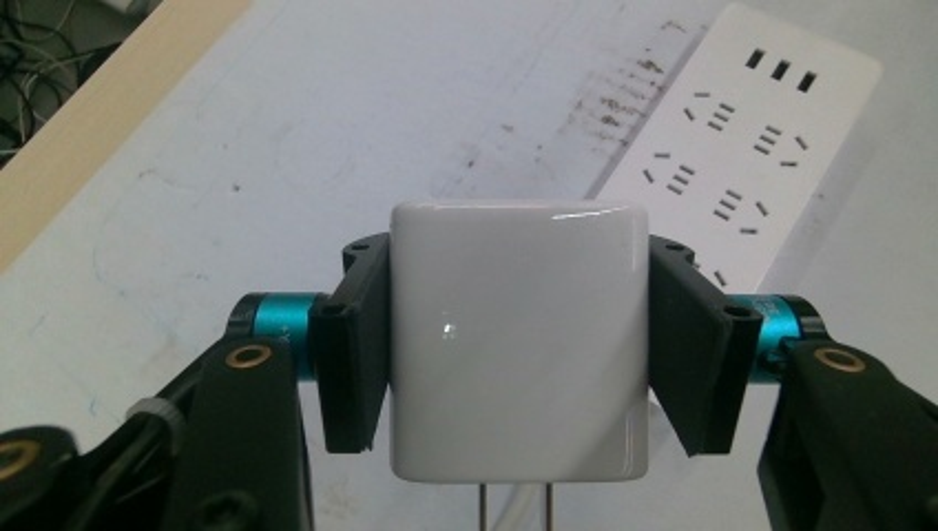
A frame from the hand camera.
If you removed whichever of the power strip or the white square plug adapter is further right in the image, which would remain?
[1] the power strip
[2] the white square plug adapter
[2] the white square plug adapter
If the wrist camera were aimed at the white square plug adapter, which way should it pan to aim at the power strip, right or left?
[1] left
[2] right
[2] right
